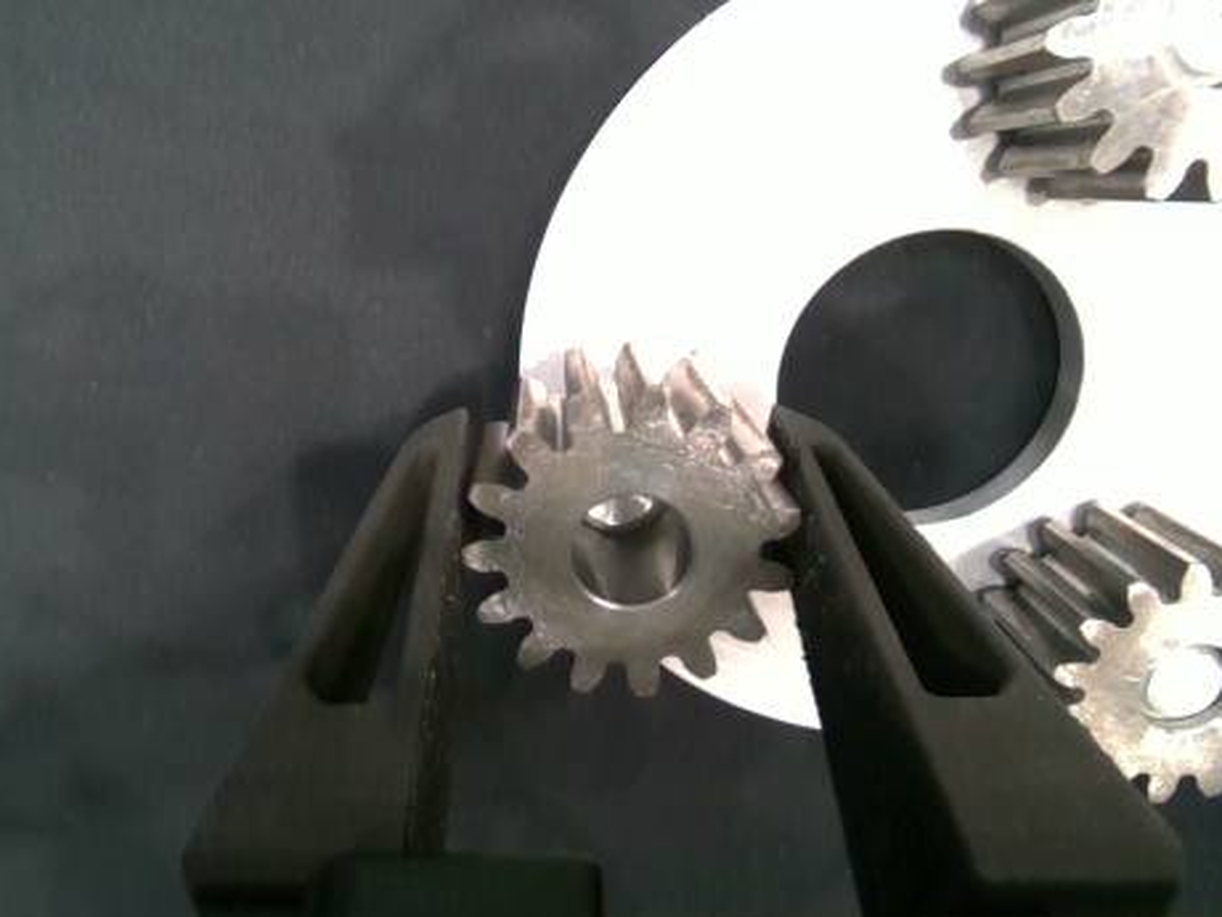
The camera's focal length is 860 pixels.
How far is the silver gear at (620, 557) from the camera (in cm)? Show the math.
Physical size ≈ 3.9 cm
Edge pixels: (575, 657), (704, 377)
Apparent size = √((704 − 575)² + (657 − 377)²) = 308 px
Depth = focal length × physical size / apparent size = 860 × 3.9 / 308 = 10.9 cm
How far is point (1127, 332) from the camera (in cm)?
13.8
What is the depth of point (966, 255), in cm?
14.0
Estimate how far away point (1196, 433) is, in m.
0.142
